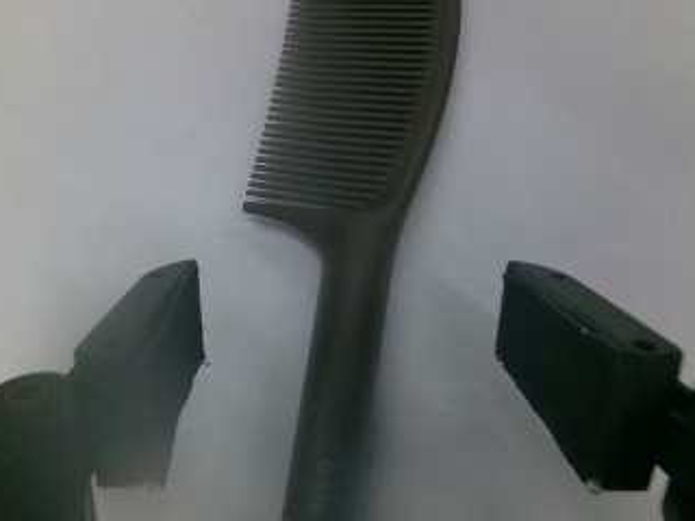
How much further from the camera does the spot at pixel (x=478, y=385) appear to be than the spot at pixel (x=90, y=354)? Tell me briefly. Roughly 0.07 meters farther from the camera.
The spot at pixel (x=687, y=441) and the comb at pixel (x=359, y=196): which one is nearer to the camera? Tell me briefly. The spot at pixel (x=687, y=441) is closer to the camera.
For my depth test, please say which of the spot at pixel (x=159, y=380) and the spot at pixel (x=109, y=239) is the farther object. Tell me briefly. I think the spot at pixel (x=109, y=239).
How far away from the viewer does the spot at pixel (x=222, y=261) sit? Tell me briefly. The camera is 0.14 meters from the spot at pixel (x=222, y=261).
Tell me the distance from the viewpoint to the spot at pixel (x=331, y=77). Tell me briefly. Estimated at 0.14 meters.
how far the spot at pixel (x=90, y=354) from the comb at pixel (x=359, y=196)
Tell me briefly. I get 0.09 meters.
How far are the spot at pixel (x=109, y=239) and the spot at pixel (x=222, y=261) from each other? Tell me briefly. 0.04 meters or so.
